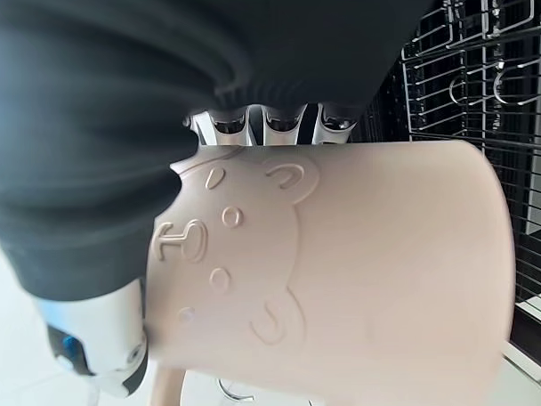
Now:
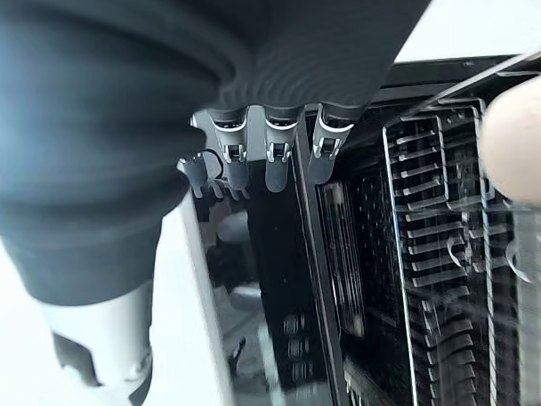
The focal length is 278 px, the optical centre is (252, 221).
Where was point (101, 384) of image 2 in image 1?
on the gripper
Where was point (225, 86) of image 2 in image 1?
on the gripper
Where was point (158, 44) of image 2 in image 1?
on the gripper
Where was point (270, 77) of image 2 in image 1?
on the gripper
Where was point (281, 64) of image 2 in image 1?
on the gripper
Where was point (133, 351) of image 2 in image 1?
on the gripper
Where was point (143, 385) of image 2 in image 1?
on the gripper
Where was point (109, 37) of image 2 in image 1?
on the gripper
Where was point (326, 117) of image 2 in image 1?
on the gripper
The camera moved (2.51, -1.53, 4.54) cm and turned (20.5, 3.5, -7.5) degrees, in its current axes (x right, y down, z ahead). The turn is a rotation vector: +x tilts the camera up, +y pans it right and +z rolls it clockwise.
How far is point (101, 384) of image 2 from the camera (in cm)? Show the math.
Same point in image 1: it moves with the camera, so can't triangulate
Depth ~ 7.0 cm
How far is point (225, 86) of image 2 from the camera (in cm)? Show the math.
Same point in image 1: it moves with the camera, so can't triangulate
Depth ~ 6.8 cm
